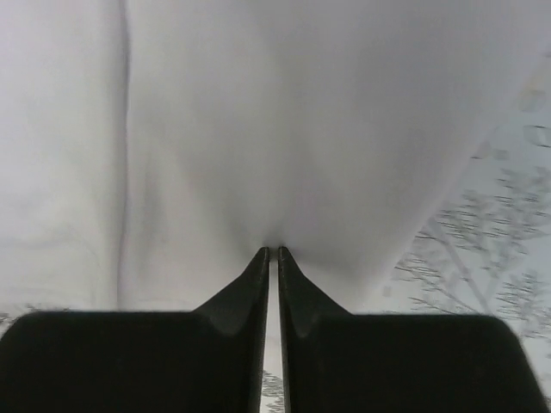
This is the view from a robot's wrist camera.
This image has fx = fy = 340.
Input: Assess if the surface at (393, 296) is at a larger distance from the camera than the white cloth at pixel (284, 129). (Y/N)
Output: Y
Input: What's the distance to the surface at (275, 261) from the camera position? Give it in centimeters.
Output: Its depth is about 12.4 cm.
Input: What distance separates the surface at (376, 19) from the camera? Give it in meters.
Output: 0.100 m or so.
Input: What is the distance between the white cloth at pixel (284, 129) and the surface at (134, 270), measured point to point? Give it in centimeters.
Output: It comes to 9.6 cm.
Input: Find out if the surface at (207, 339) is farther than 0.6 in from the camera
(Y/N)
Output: Y
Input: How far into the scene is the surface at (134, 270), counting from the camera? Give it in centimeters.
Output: Close to 15.7 cm.
